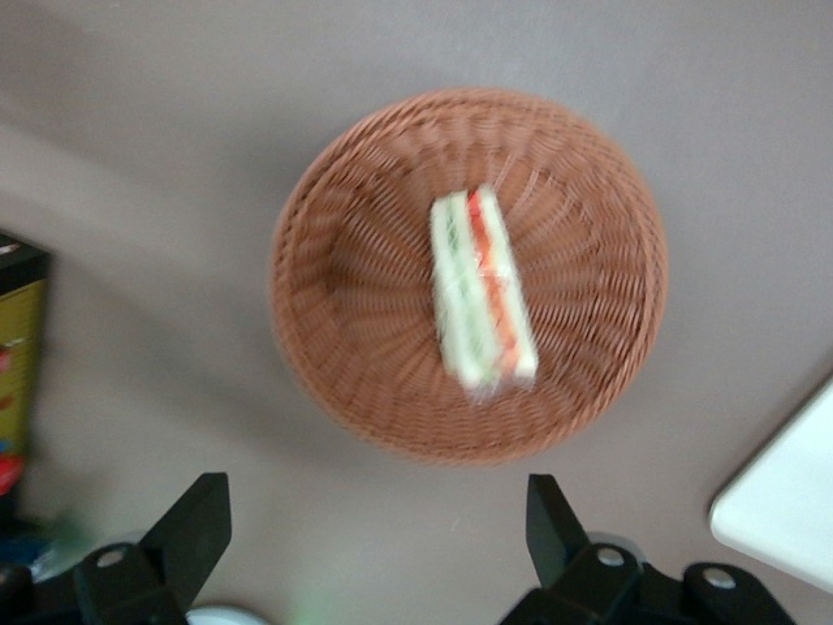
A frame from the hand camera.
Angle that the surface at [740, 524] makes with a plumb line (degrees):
86
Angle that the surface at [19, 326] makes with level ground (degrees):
85
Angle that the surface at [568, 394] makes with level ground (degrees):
55
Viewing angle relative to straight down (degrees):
22
